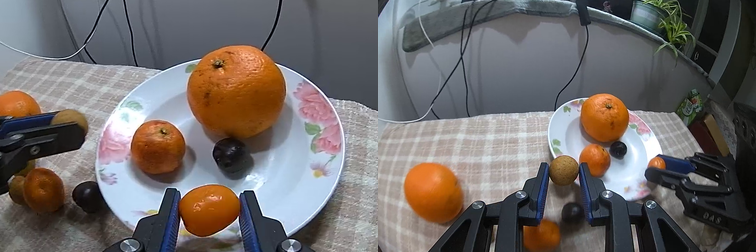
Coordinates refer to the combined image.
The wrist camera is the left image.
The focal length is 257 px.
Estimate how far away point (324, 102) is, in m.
0.179
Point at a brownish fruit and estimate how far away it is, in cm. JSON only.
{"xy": [17, 189], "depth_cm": 17.3}
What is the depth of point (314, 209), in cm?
12.4
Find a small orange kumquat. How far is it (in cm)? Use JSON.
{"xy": [209, 209], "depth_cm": 10.6}
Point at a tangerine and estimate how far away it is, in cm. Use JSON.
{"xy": [43, 189], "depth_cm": 16.4}
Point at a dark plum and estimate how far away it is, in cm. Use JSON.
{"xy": [230, 153], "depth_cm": 16.9}
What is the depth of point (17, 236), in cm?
16.3
